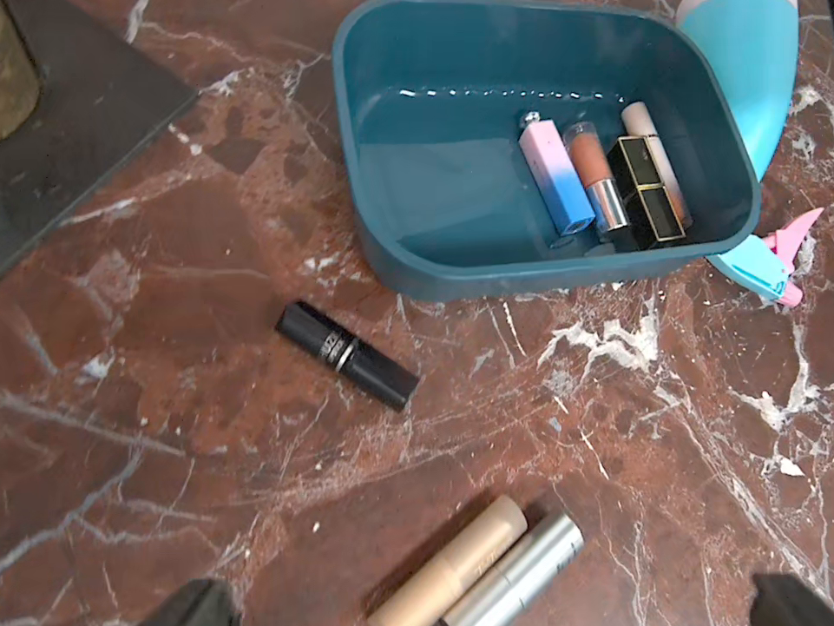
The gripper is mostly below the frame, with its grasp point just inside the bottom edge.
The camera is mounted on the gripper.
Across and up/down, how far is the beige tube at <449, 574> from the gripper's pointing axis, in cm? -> 1.8 cm to the left, then 14.7 cm down.
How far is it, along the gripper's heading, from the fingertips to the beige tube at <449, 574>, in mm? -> 119 mm.
